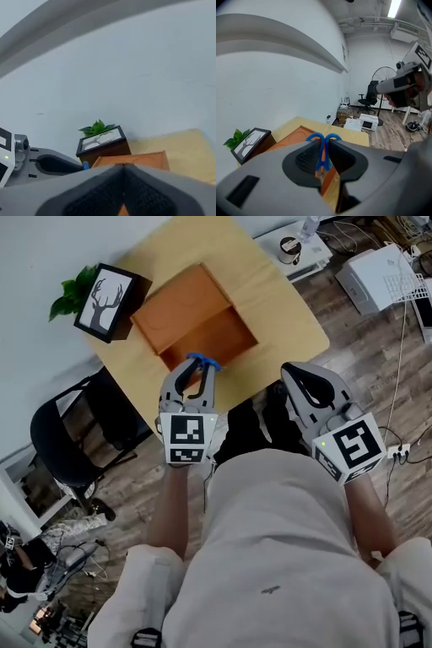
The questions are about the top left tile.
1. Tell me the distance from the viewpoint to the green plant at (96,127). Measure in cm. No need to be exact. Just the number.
74
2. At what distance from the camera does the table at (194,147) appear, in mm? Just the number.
487
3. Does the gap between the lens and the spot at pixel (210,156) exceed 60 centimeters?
No.
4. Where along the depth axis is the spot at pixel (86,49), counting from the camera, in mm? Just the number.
681
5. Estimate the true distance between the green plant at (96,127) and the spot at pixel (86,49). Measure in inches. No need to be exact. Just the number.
16
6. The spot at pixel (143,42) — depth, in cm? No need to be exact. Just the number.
57
